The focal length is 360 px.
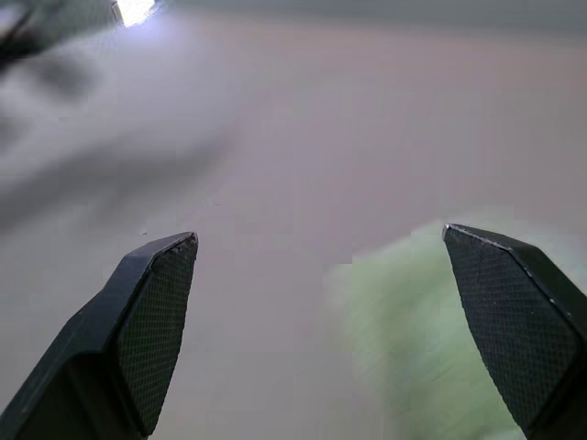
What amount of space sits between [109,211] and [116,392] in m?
0.279

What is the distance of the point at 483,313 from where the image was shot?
84 mm

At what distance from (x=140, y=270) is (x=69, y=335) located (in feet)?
0.053

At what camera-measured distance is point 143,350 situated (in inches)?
2.62

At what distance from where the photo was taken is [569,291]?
0.064 m

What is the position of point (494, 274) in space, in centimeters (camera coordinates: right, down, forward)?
(4.5, 1.2, 7.9)

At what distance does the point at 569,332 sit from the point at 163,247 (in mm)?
79

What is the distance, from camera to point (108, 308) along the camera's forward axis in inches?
2.46

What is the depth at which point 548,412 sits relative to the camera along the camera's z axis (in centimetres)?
6.4

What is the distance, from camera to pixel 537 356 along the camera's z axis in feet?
0.215

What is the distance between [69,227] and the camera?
0.298m

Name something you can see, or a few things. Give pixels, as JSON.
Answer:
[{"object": "green cloth", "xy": [413, 349]}]

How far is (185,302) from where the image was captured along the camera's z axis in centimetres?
9.4

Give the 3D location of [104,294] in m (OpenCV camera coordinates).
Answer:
(-0.034, 0.014, 0.065)
